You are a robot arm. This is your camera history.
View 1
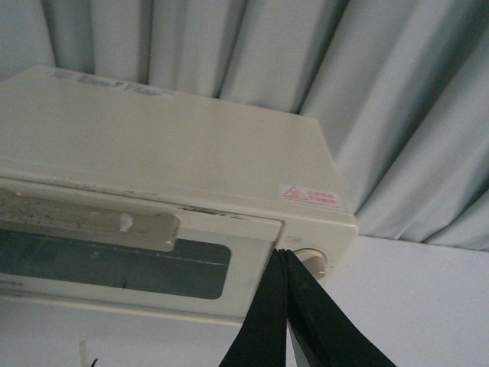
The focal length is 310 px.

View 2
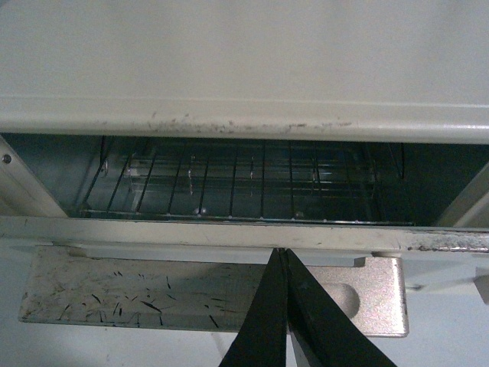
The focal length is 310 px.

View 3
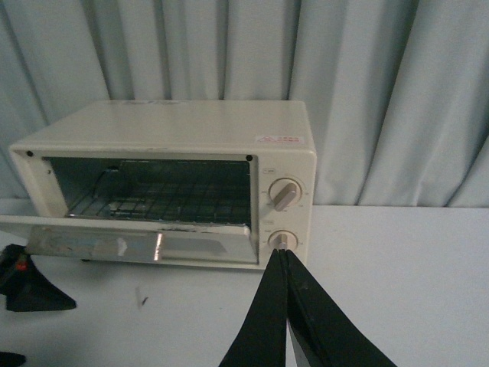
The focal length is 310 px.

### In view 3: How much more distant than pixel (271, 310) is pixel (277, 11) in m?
0.363 m.

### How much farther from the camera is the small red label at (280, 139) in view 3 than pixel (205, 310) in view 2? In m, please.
0.254 m.

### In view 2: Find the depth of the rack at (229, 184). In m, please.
0.317 m.

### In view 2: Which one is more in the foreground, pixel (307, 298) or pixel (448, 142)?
Pixel (307, 298).

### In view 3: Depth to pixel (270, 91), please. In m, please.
0.497 m.

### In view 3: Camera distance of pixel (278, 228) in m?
0.375 m.

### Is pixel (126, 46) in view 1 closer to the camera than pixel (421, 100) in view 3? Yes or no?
Yes.

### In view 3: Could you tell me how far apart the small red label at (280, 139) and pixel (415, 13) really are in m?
0.281 m.

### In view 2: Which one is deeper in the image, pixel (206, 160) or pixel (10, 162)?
Pixel (206, 160).

